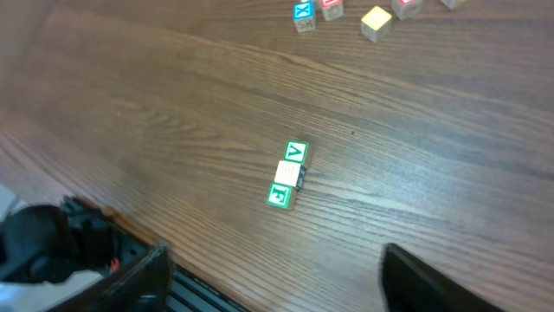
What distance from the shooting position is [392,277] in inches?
3.38

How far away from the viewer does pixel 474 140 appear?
0.34 metres

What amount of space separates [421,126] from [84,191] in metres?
0.58

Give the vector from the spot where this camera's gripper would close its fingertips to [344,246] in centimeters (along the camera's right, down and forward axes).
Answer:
(8.9, 8.1, 26.0)

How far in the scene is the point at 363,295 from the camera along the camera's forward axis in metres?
0.33

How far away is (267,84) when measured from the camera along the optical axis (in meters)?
0.45

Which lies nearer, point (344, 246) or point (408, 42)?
point (344, 246)

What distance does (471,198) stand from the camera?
32.4cm

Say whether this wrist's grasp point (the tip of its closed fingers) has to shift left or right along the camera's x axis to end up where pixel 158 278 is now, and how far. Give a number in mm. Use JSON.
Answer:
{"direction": "left", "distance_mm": 35}

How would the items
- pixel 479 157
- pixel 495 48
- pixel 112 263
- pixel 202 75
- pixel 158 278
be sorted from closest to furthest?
pixel 158 278 → pixel 479 157 → pixel 495 48 → pixel 112 263 → pixel 202 75

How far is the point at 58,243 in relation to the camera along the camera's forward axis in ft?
1.05

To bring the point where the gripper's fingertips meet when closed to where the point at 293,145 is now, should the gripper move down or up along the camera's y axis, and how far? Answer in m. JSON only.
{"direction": "up", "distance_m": 0.048}

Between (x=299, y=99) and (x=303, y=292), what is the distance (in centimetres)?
27.0

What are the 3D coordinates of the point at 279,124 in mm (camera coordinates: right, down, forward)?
(7, -46, 429)

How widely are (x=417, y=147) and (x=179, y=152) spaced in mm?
362

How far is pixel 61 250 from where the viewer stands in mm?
328

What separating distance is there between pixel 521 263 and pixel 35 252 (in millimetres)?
526

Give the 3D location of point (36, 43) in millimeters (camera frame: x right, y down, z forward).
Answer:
(-601, -280, 703)

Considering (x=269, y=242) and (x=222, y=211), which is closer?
(x=269, y=242)

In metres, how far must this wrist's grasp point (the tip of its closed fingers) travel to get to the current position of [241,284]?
0.33

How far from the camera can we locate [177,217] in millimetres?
443

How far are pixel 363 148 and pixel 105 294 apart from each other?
1.172 feet

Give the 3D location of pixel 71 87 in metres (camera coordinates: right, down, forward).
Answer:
(-0.448, -0.147, 0.612)

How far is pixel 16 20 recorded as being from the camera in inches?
30.03

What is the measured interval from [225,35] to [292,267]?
406mm

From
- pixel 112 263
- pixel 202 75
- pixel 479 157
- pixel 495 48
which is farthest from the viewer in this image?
pixel 202 75

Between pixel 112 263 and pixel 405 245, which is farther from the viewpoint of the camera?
pixel 112 263
